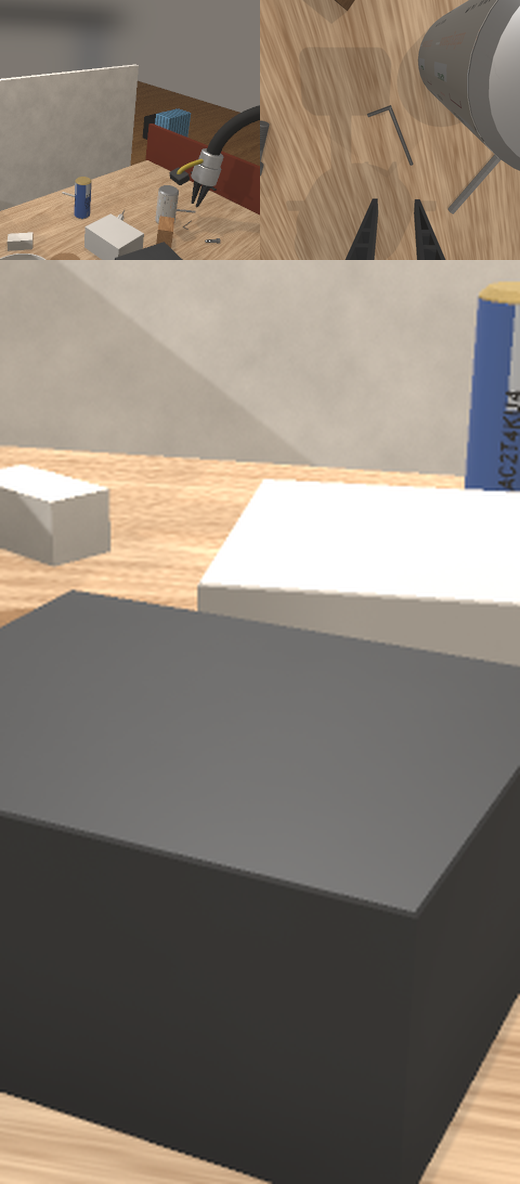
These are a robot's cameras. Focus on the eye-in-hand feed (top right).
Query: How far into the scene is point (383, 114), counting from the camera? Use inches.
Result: 7.5 inches
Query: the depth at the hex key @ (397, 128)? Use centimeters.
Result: 19.2 centimeters
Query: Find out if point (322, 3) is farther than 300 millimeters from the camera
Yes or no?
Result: no
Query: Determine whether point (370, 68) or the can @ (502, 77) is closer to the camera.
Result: the can @ (502, 77)
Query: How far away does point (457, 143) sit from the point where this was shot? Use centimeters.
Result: 20.0 centimeters
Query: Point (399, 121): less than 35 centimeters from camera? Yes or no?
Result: yes
